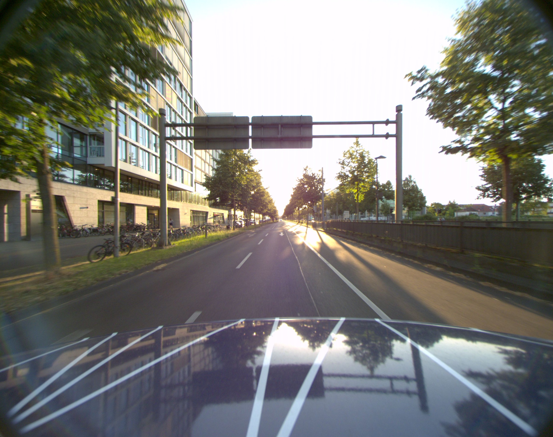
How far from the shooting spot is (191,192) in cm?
4136

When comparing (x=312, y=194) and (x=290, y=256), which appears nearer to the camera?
(x=290, y=256)

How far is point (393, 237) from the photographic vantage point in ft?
30.1

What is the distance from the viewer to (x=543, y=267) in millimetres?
3898

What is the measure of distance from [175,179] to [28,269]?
26.5 meters

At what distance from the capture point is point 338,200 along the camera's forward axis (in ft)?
178

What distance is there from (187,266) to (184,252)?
253cm

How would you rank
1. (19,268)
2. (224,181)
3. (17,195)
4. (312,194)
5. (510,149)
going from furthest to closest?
(312,194)
(224,181)
(17,195)
(19,268)
(510,149)

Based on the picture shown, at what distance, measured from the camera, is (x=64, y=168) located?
5959mm

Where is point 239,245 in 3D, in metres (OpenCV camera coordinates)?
(-2.51, 1.65, 12.72)

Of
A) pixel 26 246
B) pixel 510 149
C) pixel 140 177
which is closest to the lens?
pixel 510 149

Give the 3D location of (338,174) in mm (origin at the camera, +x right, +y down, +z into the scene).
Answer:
(4615, -3455, 14611)

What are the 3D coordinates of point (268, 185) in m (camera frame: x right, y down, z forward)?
(-2.01, -7.83, 43.50)

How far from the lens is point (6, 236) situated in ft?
46.7

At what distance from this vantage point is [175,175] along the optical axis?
102 ft

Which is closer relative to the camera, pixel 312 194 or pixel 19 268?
pixel 19 268

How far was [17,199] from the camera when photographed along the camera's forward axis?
14.2 m

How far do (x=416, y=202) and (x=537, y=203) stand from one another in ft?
185

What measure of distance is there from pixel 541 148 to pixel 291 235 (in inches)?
628

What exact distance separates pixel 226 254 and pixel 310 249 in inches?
173

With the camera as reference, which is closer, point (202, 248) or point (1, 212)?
point (202, 248)

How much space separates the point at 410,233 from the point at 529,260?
12.7ft

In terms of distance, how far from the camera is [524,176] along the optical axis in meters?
13.4
